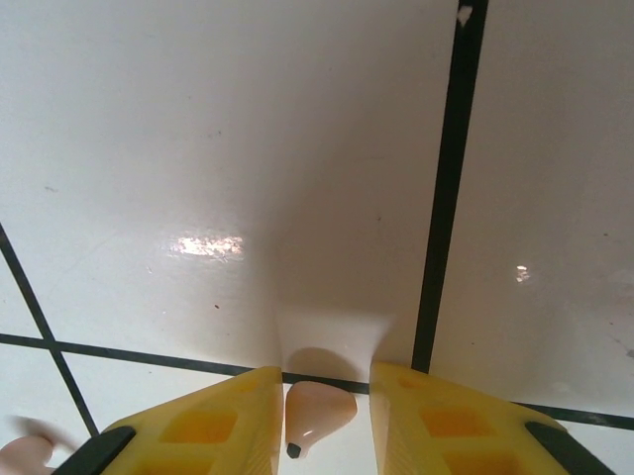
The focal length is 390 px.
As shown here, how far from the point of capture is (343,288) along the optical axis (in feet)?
0.265

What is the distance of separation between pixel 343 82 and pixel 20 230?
82mm

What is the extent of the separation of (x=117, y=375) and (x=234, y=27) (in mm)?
98

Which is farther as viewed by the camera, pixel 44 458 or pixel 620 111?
pixel 44 458

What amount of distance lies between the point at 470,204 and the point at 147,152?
0.197ft

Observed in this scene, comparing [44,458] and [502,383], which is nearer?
[502,383]

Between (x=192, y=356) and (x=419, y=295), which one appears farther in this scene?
(x=192, y=356)

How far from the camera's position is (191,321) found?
0.094 m

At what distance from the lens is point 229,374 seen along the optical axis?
0.332ft

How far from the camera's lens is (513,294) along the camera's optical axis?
0.074 m

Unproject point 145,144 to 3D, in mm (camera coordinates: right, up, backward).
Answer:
(-32, 18, -73)

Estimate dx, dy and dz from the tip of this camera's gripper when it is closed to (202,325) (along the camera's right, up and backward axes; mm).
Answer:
(-30, 14, -1)

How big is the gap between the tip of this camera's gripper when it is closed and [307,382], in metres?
0.005

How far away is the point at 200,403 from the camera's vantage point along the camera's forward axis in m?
0.072

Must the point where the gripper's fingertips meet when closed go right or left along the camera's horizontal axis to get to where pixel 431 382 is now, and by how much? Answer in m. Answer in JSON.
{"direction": "right", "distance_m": 0.021}

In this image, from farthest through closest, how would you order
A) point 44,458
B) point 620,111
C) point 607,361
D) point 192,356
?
point 44,458
point 192,356
point 607,361
point 620,111

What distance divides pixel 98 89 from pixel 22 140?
0.075 feet

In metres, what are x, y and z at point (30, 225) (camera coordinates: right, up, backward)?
(-0.066, 0.004, -0.089)

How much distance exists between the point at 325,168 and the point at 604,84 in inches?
1.69

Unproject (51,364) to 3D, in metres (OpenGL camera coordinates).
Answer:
(-0.078, -0.036, -0.114)

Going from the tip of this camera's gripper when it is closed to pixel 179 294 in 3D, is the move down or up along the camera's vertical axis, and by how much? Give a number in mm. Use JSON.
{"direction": "up", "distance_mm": 22}

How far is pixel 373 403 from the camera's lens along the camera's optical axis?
87 mm

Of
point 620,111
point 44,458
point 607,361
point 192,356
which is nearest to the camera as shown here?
point 620,111

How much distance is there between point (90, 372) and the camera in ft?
0.369

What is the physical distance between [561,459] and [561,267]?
0.032 meters

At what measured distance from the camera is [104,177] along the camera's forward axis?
79mm

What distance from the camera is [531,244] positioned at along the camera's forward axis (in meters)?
0.069
